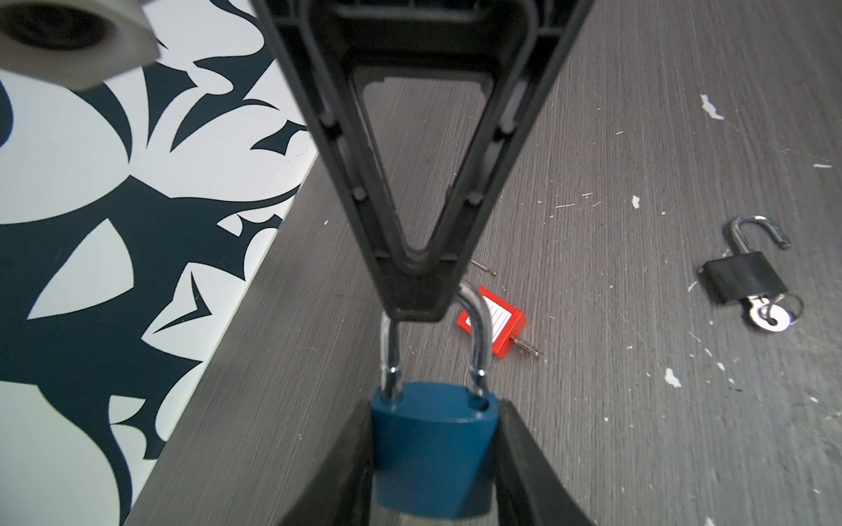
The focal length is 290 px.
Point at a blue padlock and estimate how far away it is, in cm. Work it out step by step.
Pixel: (434, 422)
Endpoints: (371, 403), (496, 398)
Size in the image = sqrt((496 - 371)^2 + (403 - 398)^2) = 125 px
Real size ≈ 3.8 cm
Depth = focal length * real size / size in the image = 290 * 3.8 / 125 = 8.8 cm
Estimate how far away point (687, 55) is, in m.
0.308
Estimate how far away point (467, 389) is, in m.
0.091
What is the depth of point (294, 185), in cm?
57.1
